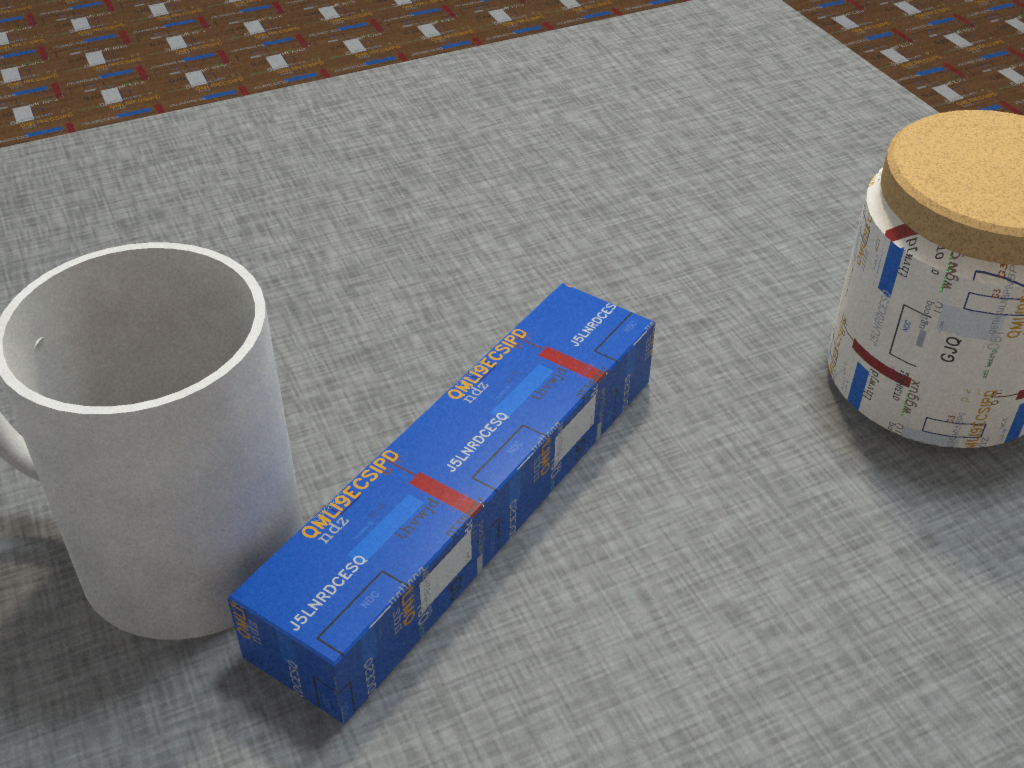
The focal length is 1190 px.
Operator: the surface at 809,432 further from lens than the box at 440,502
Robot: yes
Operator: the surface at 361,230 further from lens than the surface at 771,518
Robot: yes
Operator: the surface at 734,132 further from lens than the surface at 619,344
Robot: yes
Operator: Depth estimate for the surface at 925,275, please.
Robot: 415 millimetres
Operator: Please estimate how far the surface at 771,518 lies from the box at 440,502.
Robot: 126 millimetres
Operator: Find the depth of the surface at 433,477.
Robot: 406 millimetres
